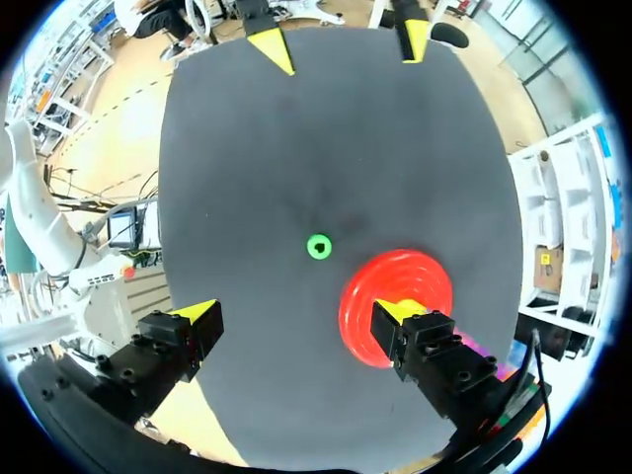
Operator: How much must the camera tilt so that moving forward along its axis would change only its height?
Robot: 2°
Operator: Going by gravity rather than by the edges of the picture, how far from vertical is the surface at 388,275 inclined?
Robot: 85°
